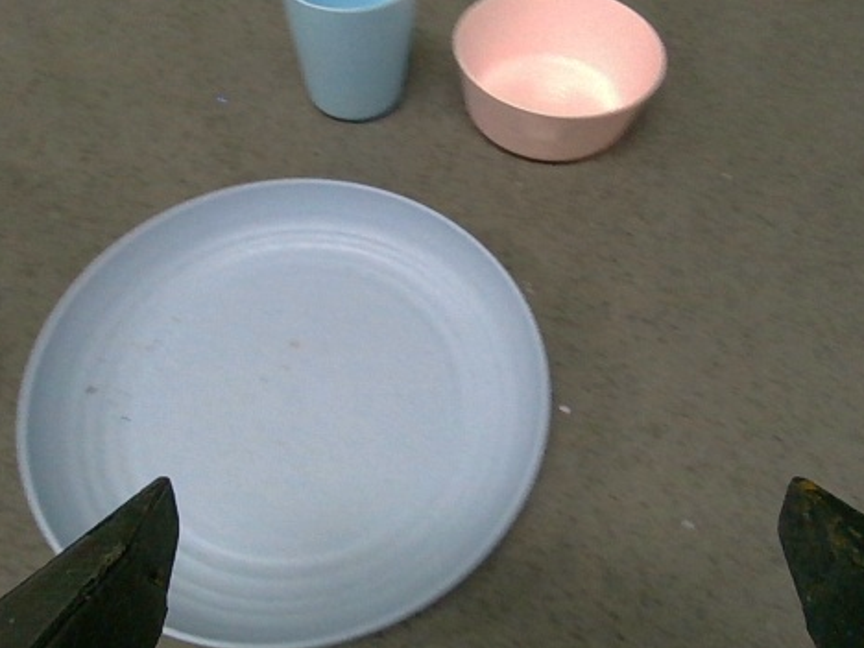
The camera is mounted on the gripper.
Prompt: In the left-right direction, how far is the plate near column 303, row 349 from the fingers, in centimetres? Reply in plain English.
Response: Lining my fingers up with the plate near column 303, row 349 takes a sideways move of 5.4 cm to the left.

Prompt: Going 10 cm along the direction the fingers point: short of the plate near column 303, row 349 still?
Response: yes

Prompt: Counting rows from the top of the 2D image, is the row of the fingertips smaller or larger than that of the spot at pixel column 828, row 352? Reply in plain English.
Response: The row number is larger for the fingertips.

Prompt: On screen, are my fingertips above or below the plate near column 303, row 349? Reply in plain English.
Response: In the 2D image, the fingertips are below the plate near column 303, row 349.

